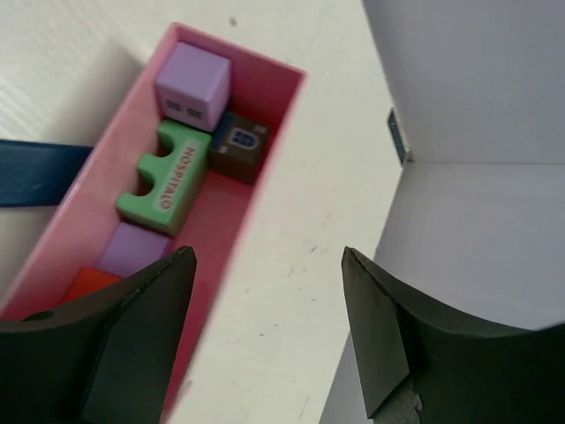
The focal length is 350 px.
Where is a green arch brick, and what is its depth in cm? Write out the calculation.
Pixel: (168, 177)
Edge pixels: (144, 225), (189, 127)
Apparent span = √((189 − 144)² + (225 − 127)²) = 108 px
Physical span ≈ 6.0 cm
Depth = focal length × physical span / apparent span = 350 × 6.0 / 108 = 19.4 cm
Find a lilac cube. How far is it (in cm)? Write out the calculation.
Pixel: (192, 78)
Edge pixels: (180, 121), (207, 51)
Apparent span = √((207 − 180)² + (121 − 51)²) = 75 px
Physical span ≈ 3.9 cm
Depth = focal length × physical span / apparent span = 350 × 3.9 / 75 = 18.2 cm
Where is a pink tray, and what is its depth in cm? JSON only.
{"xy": [277, 132], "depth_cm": 21.0}
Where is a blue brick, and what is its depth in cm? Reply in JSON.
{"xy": [40, 168], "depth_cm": 15.9}
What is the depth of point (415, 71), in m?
0.511
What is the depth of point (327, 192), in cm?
39.4
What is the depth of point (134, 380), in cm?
9.2
